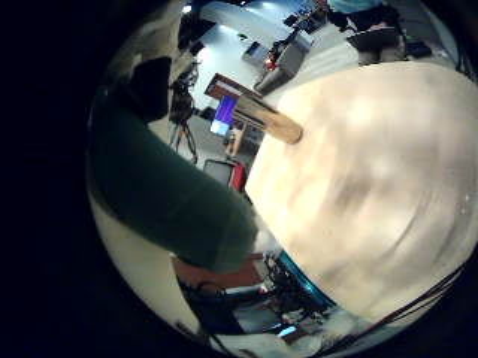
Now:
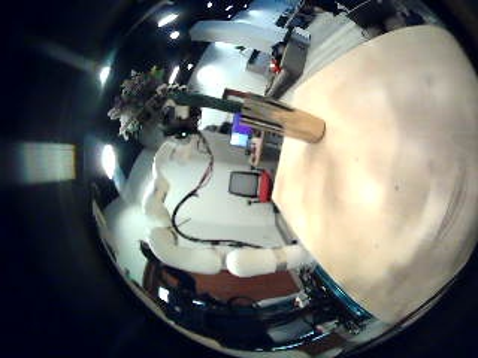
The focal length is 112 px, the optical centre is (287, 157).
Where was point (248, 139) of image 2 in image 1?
[229, 129]
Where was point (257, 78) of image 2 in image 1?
[250, 69]
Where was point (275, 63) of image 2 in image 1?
[272, 60]
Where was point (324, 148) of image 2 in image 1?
[298, 151]
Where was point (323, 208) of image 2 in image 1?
[291, 202]
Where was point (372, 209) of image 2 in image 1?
[331, 207]
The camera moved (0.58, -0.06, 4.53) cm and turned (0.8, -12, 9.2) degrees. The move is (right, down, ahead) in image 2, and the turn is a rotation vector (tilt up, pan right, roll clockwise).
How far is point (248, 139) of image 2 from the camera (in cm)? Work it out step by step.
Match in image 1: (229, 129)
Lens distortion: too large to triangulate
Depth ≈ 206.6 cm
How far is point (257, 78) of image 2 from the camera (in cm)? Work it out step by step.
Match in image 1: (250, 69)
Lens distortion: too large to triangulate
Depth ≈ 339.6 cm
